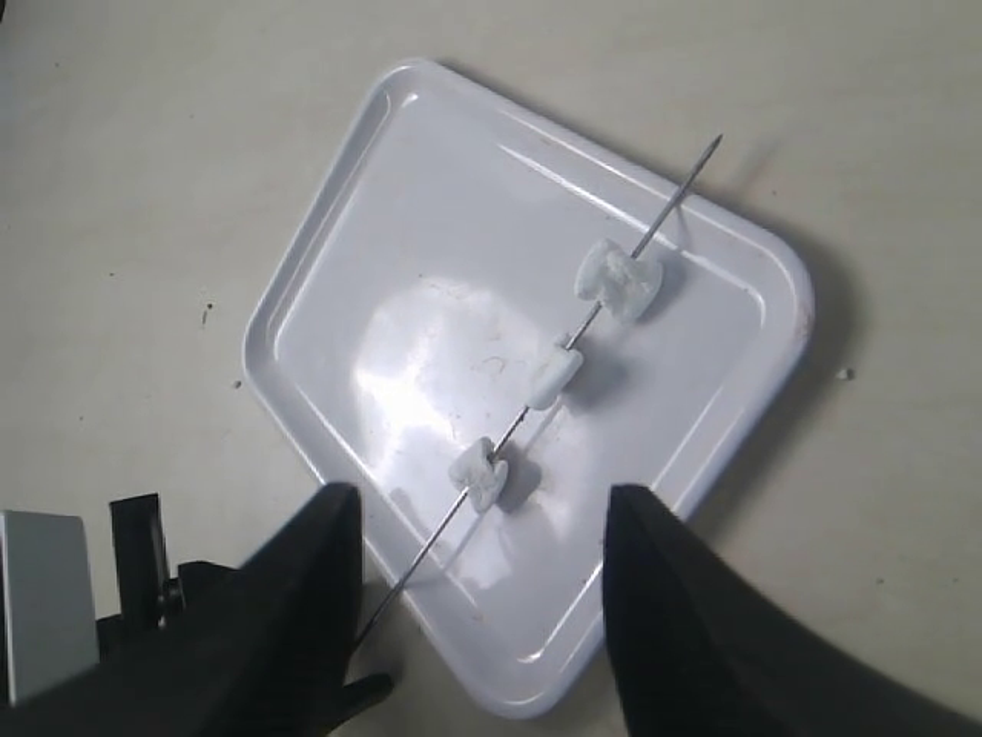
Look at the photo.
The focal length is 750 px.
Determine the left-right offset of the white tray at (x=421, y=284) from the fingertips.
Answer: 1.1 inches to the left, roughly.
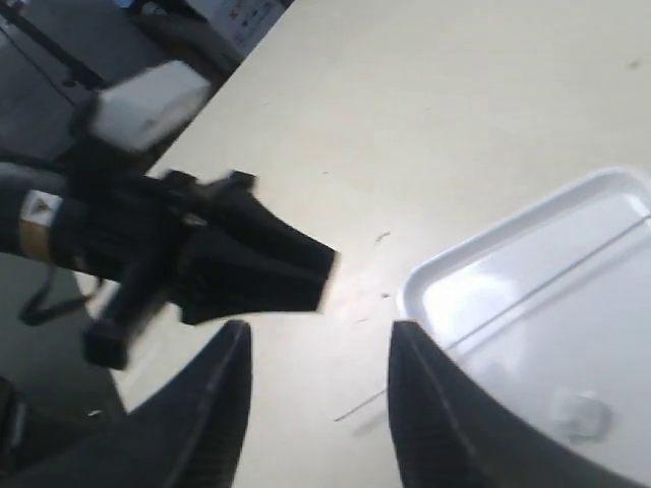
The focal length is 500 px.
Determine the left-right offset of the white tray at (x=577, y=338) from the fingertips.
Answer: 6.5 inches to the right, roughly.
